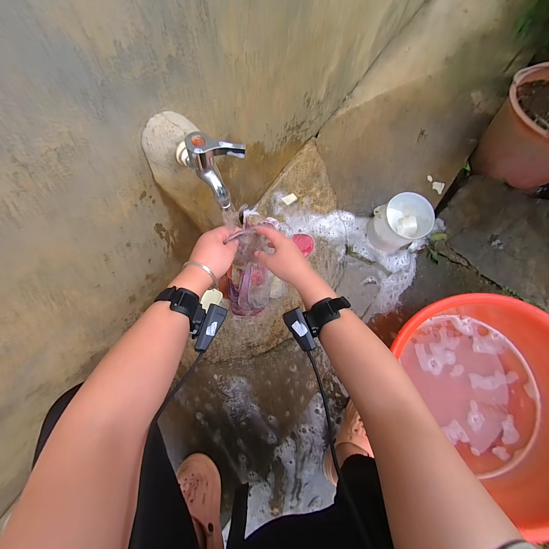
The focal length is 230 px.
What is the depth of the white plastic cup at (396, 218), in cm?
67.1
